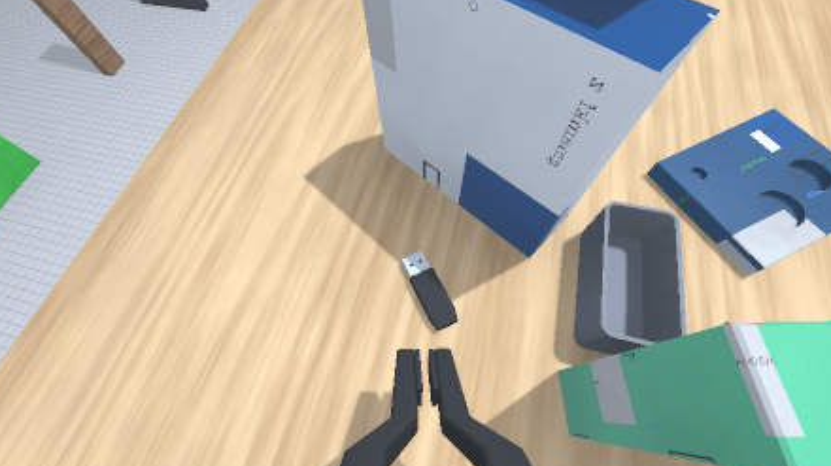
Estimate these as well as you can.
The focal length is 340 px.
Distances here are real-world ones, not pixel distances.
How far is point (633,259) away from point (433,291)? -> 10.9 cm
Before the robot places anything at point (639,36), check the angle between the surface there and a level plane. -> 0 deg
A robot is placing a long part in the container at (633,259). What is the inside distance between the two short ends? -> 6.4 cm
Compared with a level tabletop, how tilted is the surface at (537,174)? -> 90 deg
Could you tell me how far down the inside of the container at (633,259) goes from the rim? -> 2.7 cm
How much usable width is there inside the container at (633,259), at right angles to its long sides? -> 2.9 cm
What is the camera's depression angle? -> 62 deg
